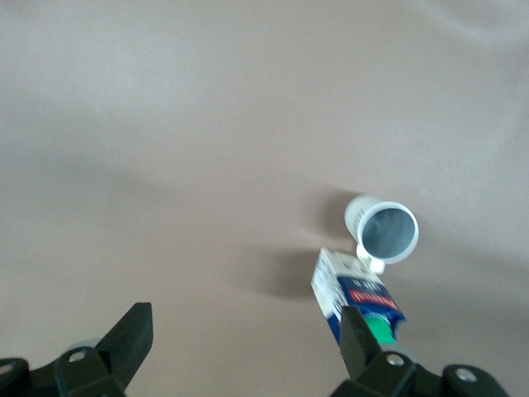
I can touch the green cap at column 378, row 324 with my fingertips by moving 0.137 m to the right, 0.093 m down and 0.189 m forward.
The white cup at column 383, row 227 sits 0.408 m from the gripper's fingertips.
